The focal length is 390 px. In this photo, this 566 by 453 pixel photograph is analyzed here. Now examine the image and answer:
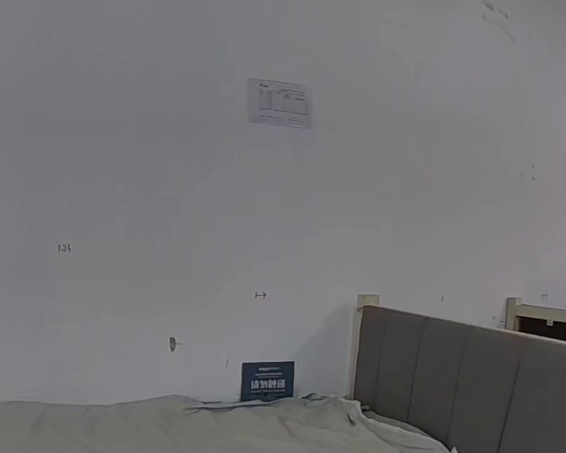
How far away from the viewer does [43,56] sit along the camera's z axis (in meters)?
1.08

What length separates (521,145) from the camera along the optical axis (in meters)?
1.73

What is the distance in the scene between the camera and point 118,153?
1.13m

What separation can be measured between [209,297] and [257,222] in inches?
11.03

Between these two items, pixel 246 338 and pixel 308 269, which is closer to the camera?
pixel 246 338

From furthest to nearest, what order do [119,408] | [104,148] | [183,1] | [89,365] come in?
[183,1]
[104,148]
[89,365]
[119,408]

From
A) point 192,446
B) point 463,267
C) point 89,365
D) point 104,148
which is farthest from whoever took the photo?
point 463,267

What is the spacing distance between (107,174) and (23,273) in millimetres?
398

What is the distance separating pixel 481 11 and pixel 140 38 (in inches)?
66.85

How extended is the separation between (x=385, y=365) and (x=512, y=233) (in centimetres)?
104.1

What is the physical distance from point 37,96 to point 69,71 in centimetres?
13.3

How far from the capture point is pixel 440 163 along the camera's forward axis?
152.8 centimetres

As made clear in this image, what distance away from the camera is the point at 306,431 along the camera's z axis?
89.4cm

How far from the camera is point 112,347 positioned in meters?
1.06

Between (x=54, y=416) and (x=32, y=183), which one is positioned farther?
(x=32, y=183)

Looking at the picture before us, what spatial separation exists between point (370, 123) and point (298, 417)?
103.1cm

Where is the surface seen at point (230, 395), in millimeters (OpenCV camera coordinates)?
(-154, 534, 1166)

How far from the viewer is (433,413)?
2.668 feet

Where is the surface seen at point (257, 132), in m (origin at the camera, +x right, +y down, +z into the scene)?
(-0.074, -0.309, 1.283)

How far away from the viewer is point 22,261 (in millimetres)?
997

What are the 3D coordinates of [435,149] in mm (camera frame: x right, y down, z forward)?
(615, -317, 1526)

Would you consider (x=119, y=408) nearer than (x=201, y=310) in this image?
Yes

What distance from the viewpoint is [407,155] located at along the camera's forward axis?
147.3 cm
